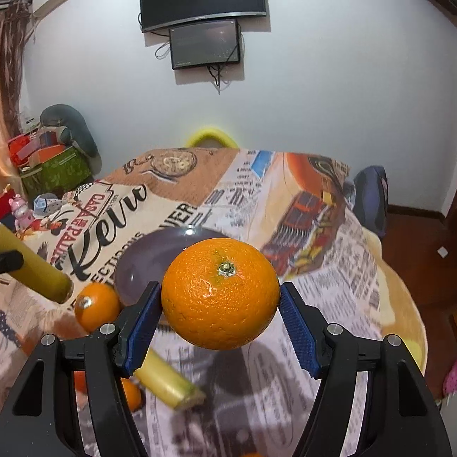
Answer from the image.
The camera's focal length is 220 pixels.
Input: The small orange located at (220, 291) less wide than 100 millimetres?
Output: Yes
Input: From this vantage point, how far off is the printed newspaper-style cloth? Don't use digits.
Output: Four hundred seventeen millimetres
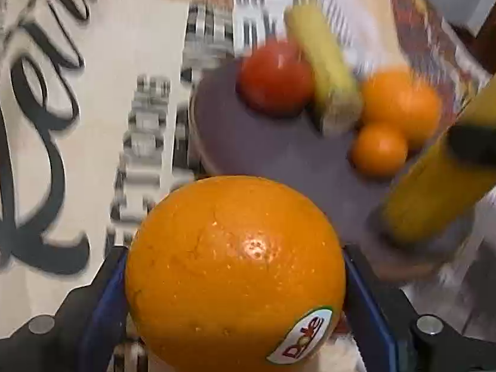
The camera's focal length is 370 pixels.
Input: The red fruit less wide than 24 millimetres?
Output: No
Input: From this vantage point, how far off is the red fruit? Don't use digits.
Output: Two hundred fifteen millimetres
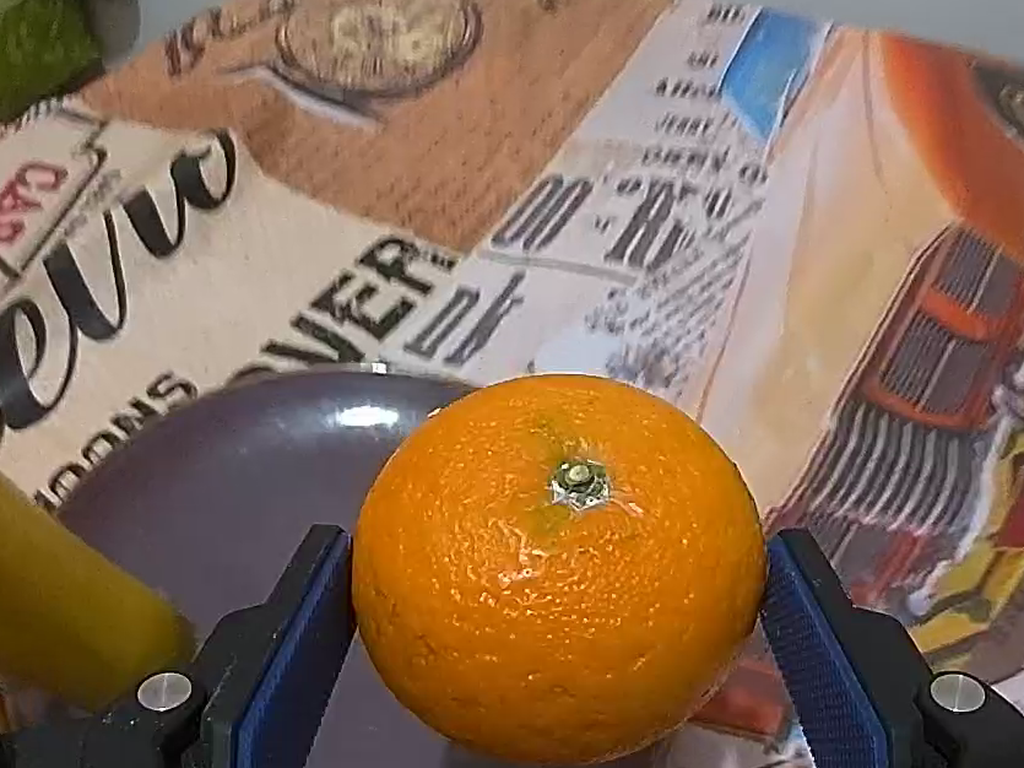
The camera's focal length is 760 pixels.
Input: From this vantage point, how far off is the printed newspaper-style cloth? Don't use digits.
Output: Three hundred eleven millimetres
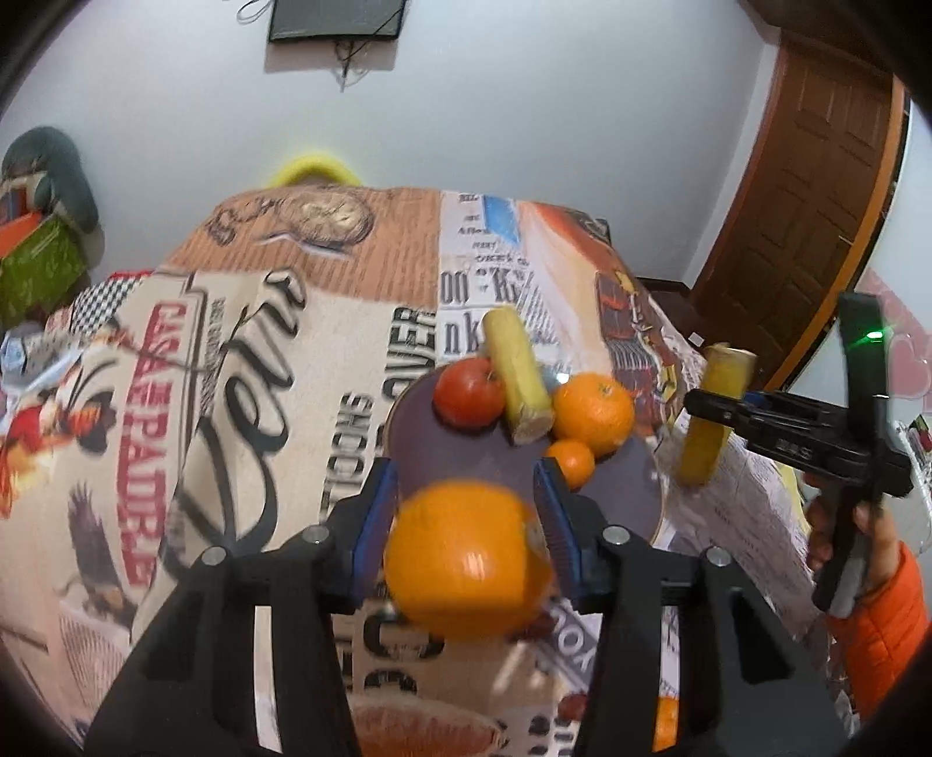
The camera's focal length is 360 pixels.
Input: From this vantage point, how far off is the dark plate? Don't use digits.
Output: Two hundred sixteen millimetres
